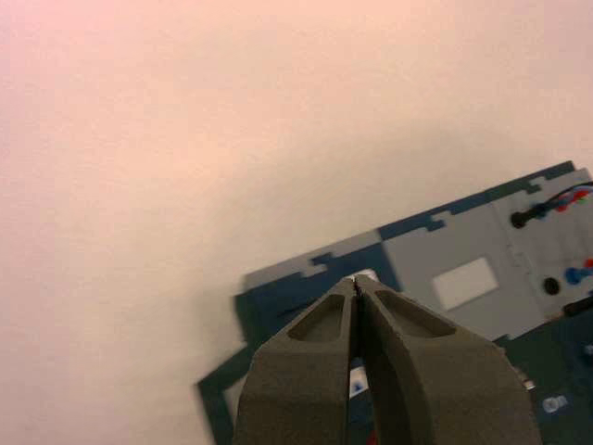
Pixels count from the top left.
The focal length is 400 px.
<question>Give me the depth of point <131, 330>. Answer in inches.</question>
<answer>I'd say 12.8 in.</answer>
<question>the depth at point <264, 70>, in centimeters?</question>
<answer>It's about 41.6 cm away.</answer>
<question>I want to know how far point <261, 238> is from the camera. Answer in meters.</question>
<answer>Around 0.361 m.</answer>
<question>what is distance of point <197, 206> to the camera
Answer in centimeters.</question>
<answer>About 36.2 cm.</answer>
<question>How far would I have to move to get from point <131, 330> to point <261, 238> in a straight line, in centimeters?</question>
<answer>Best guess: 12.7 cm.</answer>
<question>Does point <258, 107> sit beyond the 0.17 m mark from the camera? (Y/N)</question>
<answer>Y</answer>
